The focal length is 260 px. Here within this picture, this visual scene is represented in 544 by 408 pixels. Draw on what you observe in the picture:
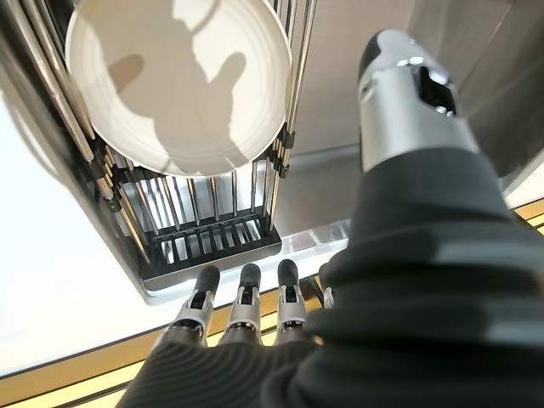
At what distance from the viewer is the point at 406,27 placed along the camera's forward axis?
0.510 metres

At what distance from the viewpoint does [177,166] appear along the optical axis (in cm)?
30.7

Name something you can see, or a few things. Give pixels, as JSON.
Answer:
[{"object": "plate", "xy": [178, 84]}]

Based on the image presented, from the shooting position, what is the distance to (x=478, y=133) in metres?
0.617
